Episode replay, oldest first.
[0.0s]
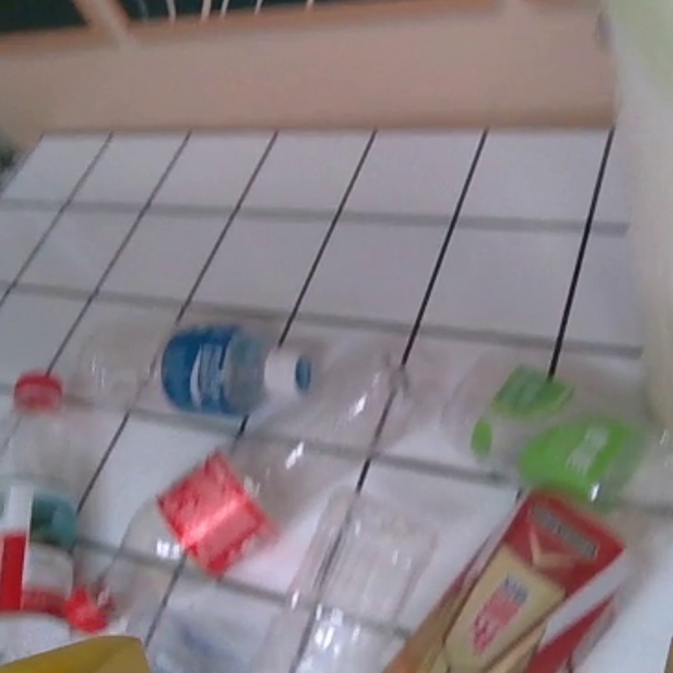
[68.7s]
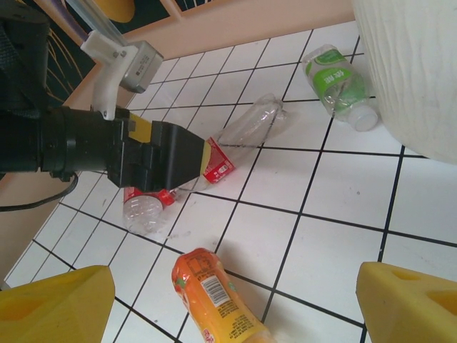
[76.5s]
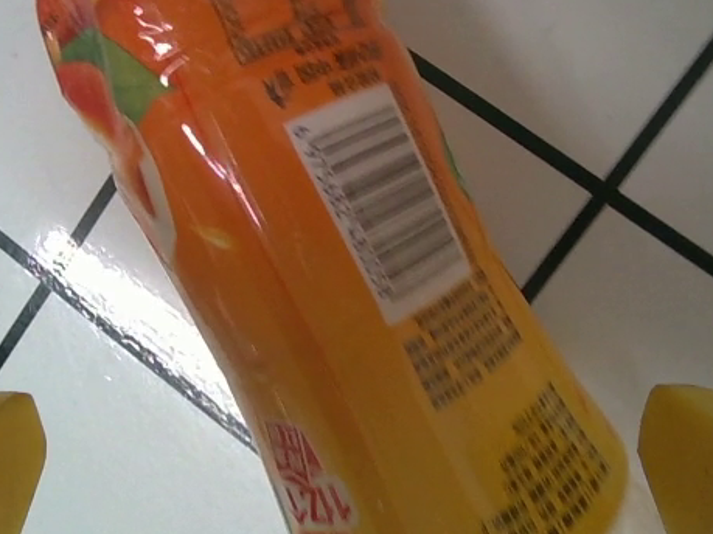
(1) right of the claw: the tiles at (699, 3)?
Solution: Yes
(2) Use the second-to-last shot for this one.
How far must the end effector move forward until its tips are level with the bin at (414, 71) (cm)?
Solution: Approximately 18.1 centimetres
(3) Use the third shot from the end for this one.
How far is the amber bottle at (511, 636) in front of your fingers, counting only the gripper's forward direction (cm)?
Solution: Approximately 17.4 centimetres
